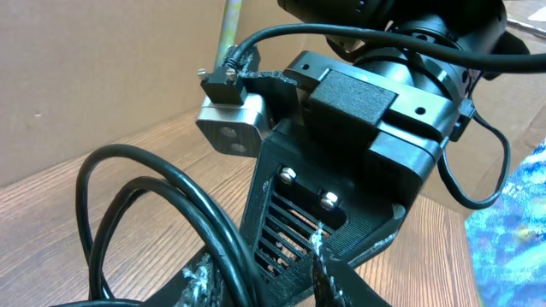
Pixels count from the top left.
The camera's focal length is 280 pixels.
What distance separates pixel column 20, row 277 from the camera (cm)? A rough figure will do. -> 35 cm
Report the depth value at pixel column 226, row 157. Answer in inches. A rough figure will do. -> 27 in
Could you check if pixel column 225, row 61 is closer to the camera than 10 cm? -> no
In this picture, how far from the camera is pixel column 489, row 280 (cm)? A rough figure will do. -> 79 cm
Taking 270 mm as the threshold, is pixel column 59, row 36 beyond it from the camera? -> yes
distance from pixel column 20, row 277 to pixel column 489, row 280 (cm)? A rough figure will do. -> 107 cm
